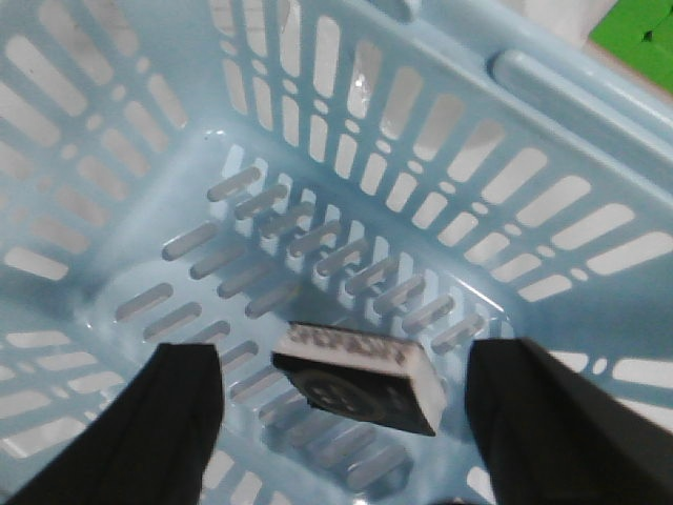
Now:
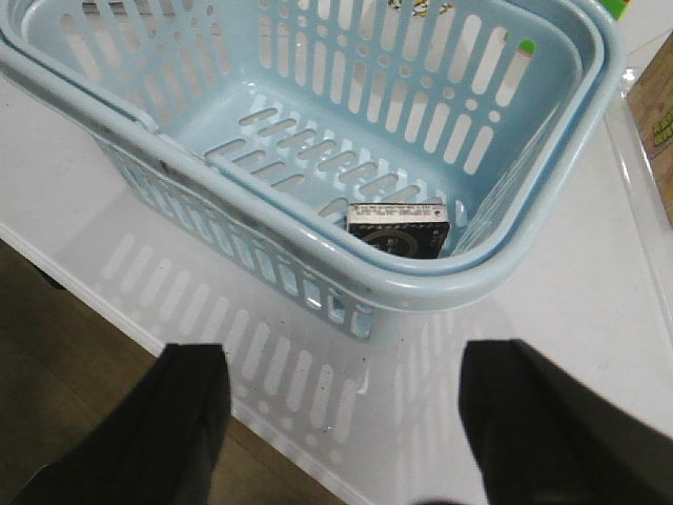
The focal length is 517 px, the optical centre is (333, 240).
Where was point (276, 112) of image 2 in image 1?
[258, 174]
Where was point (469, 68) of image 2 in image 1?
[557, 224]
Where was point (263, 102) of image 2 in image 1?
[240, 159]
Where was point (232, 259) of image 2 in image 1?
hidden
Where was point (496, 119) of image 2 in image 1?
[586, 280]
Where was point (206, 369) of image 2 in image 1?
on the gripper
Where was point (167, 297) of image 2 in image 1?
hidden
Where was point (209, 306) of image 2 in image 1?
hidden
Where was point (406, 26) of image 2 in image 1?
[460, 150]
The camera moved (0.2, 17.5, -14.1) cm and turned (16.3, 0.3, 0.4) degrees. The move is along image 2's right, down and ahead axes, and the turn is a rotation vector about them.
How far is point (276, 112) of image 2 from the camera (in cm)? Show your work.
In image 1: (258, 174)
Lens distortion: small
Without the rotation = (258, 174) rotated by (-16.3, -0.3, -0.4) degrees = (255, 323)
Disparity in y = 323 − 112 = 211 px
Pixels from centre = 323 − 240 = 83 px
Depth = (focal length × move down − pixels from centre × move ahead) ÷ disparity = (517 × 17.5 − 83 × (-14.1)) ÷ 211 = (9047.5 − (-1170.3)) ÷ 211 = 10217.8 ÷ 211 = 48.4 cm
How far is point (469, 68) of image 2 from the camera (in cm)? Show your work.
In image 1: (557, 224)
Lens distortion: small
Without the rotation = (557, 224) rotated by (-16.3, -0.3, -0.4) degrees = (561, 372)
Disparity in y = 372 − 68 = 304 px
Pixels from centre = 372 − 240 = 132 px
Depth = (focal length × move down − pixels from centre × move ahead) ÷ disparity = (517 × 17.5 − 132 × (-14.1)) ÷ 304 = (9047.5 − (-1861.2)) ÷ 304 = 10908.7 ÷ 304 = 35.9 cm
